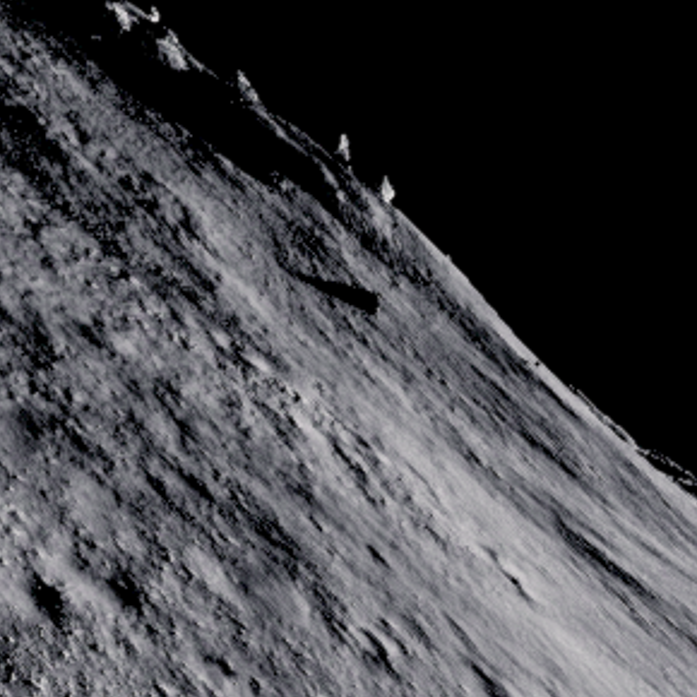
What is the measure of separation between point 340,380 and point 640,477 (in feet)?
141

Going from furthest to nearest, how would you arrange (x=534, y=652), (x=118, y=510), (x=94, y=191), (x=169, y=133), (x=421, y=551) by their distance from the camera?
(x=169, y=133) → (x=94, y=191) → (x=421, y=551) → (x=534, y=652) → (x=118, y=510)

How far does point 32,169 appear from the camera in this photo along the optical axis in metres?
26.9

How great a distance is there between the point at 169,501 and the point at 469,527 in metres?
12.1

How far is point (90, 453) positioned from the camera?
10.7 meters

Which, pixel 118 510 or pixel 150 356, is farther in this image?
pixel 150 356

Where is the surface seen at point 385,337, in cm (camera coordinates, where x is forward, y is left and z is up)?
(4189, -183, 29)

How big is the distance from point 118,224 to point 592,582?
20185mm

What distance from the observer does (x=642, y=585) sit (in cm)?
2990

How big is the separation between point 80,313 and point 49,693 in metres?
11.9

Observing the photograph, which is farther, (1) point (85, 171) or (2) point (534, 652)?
(1) point (85, 171)

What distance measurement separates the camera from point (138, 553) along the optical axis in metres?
8.84

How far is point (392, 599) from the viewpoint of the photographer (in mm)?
12589

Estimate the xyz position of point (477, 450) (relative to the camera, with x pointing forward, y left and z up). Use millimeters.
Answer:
(33034, -5372, -4508)

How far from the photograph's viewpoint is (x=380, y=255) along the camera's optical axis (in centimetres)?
6362

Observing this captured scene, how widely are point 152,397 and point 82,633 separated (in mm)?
8119

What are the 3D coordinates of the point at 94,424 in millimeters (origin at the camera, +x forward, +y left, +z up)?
(11772, 4000, -1209)

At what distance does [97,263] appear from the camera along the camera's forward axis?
21.4m

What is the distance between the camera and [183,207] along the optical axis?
120 feet

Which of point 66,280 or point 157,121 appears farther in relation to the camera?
point 157,121

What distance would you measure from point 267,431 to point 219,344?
16.9 ft

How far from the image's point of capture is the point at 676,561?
138 feet

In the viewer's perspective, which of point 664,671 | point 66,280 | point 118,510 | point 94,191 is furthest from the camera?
point 94,191
